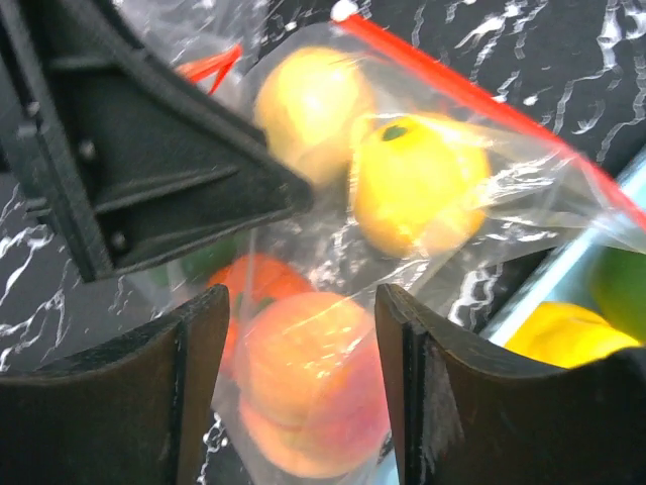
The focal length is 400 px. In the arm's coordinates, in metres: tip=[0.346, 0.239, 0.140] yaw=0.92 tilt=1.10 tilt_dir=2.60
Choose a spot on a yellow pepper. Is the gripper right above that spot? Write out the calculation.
Yellow pepper: at (566, 335)
Going straight down, the gripper lands at: (347, 308)
Error right in the image ≈ 0.110 m
Error up in the image ≈ -0.018 m
Image right, in the arm's axes = (cos(yaw), sin(yaw)) = (cos(0.92), sin(0.92)) = (0.606, 0.796)
Image up, in the arm's axes = (-sin(yaw), cos(yaw)) = (-0.796, 0.606)
Move = error right × image right + error up × image up = 0.110 × (0.606, 0.796) + (-0.018) × (-0.796, 0.606) = (0.081, 0.077) m
New position = tip + move = (0.346, 0.239) + (0.081, 0.077) = (0.427, 0.316) m
Length of the move = √(0.081² + 0.077²) = 0.112 m
Lined up (within 0.02 m)? 0.112 ≥ 0.02, so no
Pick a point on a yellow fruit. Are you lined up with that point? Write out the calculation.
Yellow fruit: at (317, 98)
Going straight down, the gripper lands at: (347, 308)
Error right in the image ≈ -0.004 m
Error up in the image ≈ 0.113 m
Image right, in the arm's axes = (cos(yaw), sin(yaw)) = (cos(0.92), sin(0.92)) = (0.606, 0.796)
Image up, in the arm's axes = (-sin(yaw), cos(yaw)) = (-0.796, 0.606)
Move = error right × image right + error up × image up = -0.004 × (0.606, 0.796) + 0.113 × (-0.796, 0.606) = (-0.092, 0.065) m
New position = tip + move = (0.346, 0.239) + (-0.092, 0.065) = (0.254, 0.304) m
Length of the move = √((-0.092)² + 0.065²) = 0.113 m
Lined up (within 0.02 m)? 0.113 ≥ 0.02, so no
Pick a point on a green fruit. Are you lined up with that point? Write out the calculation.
Green fruit: at (618, 282)
Going straight down, the gripper lands at: (347, 308)
Error right in the image ≈ 0.148 m
Error up in the image ≈ 0.008 m
Image right, in the arm's axes = (cos(yaw), sin(yaw)) = (cos(0.92), sin(0.92)) = (0.606, 0.796)
Image up, in the arm's axes = (-sin(yaw), cos(yaw)) = (-0.796, 0.606)
Move = error right × image right + error up × image up = 0.148 × (0.606, 0.796) + 0.008 × (-0.796, 0.606) = (0.083, 0.123) m
New position = tip + move = (0.346, 0.239) + (0.083, 0.123) = (0.429, 0.362) m
Length of the move = √(0.083² + 0.123²) = 0.148 m
Lined up (within 0.02 m)? 0.148 ≥ 0.02, so no
